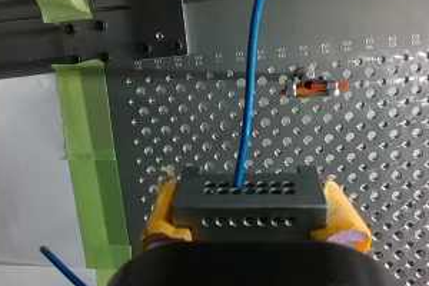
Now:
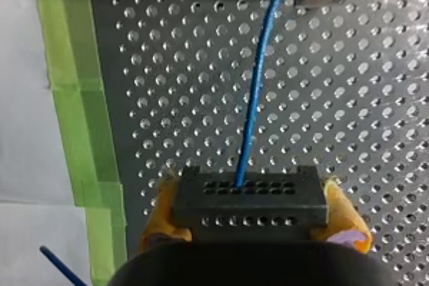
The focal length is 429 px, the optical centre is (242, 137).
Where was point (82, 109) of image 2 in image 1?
[95, 176]
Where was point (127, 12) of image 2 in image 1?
[139, 90]
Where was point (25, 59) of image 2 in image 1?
[44, 132]
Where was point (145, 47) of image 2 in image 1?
[154, 121]
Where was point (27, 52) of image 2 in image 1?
[46, 126]
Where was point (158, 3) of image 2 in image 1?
[166, 83]
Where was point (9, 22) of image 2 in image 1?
[30, 99]
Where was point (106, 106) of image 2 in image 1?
[118, 174]
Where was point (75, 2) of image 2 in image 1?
[91, 81]
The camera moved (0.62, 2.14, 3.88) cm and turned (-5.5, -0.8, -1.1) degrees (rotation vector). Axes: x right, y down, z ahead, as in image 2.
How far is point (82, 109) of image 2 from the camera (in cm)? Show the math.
In image 1: (95, 176)
Lens distortion: small
With the camera's turn undone = (95, 176) rotated by (5.5, 0.8, 1.1) degrees = (102, 132)
Shift in y = 132 - 109 = 23 px
Pixels from centre = 132 - 137 = -5 px
Depth = (focal length * move down - pixels from centre * move ahead) / shift = (429 * 2.14 - (-5) * 3.88) / 23 = (918.06 - (-19.4)) / 23 = 937.46 / 23 = 40.8 cm
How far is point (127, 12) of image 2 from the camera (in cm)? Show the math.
In image 1: (139, 90)
Lens distortion: small
With the camera's turn undone = (139, 90) rotated by (5.5, 0.8, 1.1) degrees = (145, 46)
Shift in y = 46 - 12 = 34 px
Pixels from centre = 46 - 137 = -91 px
Depth = (focal length * move down - pixels from centre * move ahead) / shift = (429 * 2.14 - (-91) * 3.88) / 34 = (918.06 - (-353.08)) / 34 = 1271.14 / 34 = 37.4 cm
